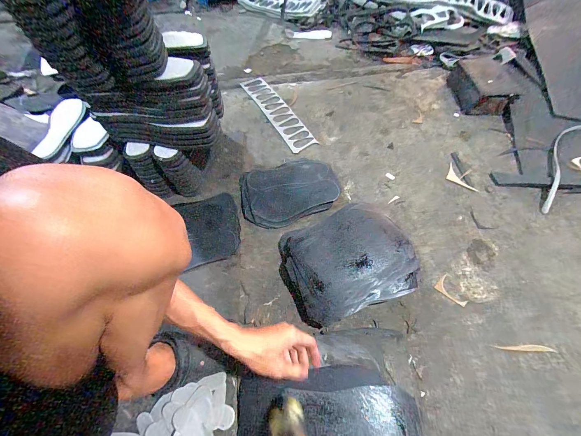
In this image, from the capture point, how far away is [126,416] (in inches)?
18.95

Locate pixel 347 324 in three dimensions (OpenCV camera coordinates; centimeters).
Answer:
(12.2, 22.7, 54.5)

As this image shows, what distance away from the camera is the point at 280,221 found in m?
0.68

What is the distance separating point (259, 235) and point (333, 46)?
981mm

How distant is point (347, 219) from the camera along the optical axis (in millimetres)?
633

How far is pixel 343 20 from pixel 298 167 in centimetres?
94.0

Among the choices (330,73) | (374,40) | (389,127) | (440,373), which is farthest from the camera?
(374,40)

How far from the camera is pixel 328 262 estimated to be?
1.878 ft

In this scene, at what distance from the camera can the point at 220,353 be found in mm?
472

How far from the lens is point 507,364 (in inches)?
19.83

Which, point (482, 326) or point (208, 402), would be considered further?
point (482, 326)

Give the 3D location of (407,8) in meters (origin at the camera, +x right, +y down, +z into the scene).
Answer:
(0.518, -0.923, 1.133)

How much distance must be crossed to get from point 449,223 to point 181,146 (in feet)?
2.27

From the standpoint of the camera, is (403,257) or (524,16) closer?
(403,257)

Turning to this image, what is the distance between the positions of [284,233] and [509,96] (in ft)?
2.83

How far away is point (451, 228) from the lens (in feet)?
2.13

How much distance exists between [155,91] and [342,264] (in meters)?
0.53

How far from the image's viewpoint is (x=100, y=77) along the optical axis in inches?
19.53

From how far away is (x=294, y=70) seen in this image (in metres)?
1.06

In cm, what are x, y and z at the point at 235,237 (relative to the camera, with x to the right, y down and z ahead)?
(-14.1, 4.9, 65.6)

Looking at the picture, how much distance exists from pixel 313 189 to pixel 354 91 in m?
0.50

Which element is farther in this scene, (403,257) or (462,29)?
(462,29)

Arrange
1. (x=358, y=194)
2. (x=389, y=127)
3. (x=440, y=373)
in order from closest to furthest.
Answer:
(x=440, y=373) → (x=358, y=194) → (x=389, y=127)
